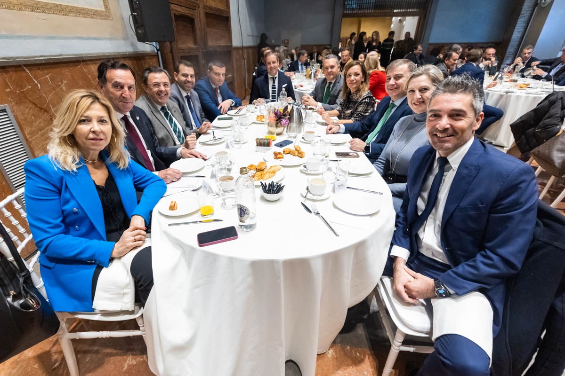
how big is the knife seen at (196, 222) lengthwise
Answer:
Approx. 0.7 feet
Which is at a greater distance from the camera, the white dinner plate seen at (358, 202) or the striped green tie seen at (381, 123)?
Answer:
The striped green tie
From this vantage point, how far off is the black smartphone seen at (217, 236)?
Answer:
Approx. 3.5 feet
how long is the thing, the white dinner plate seen at (358, 202)
Answer:
Approx. 0.6 feet
Before the grasp: does the water bottle seen at (246, 200) fit within a 0.16 feet grip aperture?
Answer:
No
Give me a length estimate for the black smartphone seen at (217, 236).
Answer:
Approx. 0.5 feet
